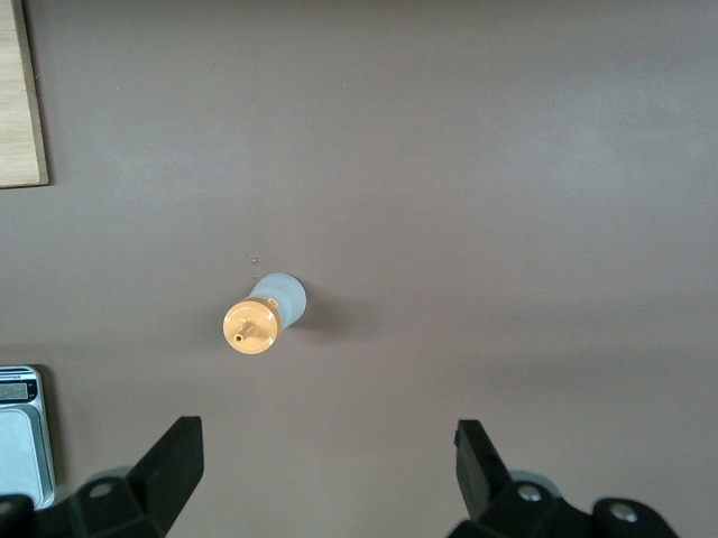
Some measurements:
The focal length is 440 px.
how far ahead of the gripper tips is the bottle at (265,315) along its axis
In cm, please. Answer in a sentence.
In the pointing direction, the distance still to close between the jaws and the bottle at (265,315) is 25.3 centimetres.
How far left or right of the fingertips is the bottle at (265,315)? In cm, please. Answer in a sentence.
Centering the tool tip on the bottle at (265,315) calls for a sideways translation of 7.9 centimetres to the left.
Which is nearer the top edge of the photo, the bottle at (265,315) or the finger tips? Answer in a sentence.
The bottle at (265,315) is closer to the top edge than the finger tips.
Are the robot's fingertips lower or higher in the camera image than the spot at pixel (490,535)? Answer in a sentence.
In the camera image, the robot's fingertips appear higher than the spot at pixel (490,535).
